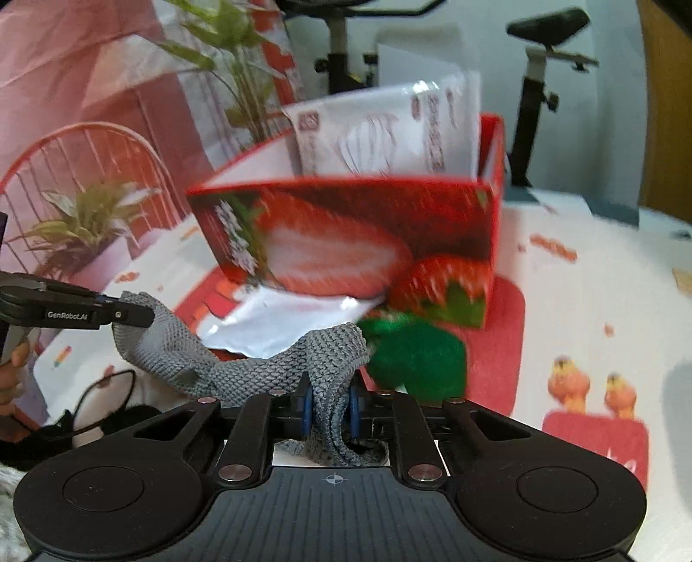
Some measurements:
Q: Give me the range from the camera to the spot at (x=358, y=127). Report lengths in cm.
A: 36.7
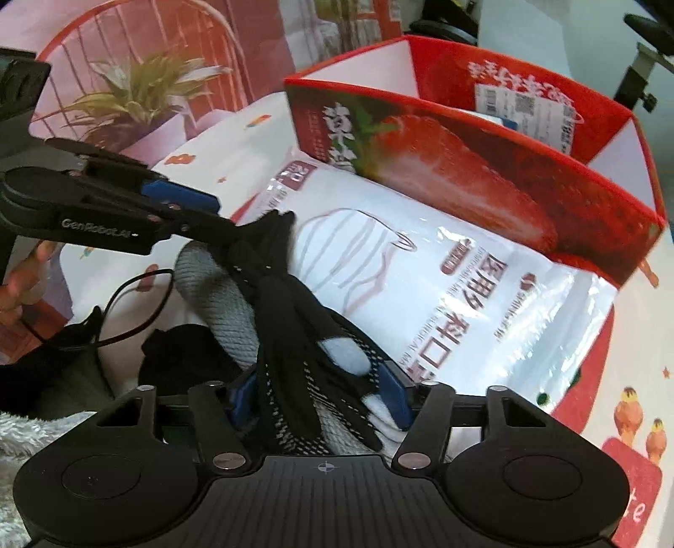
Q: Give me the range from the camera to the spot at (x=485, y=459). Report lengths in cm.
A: 5.3
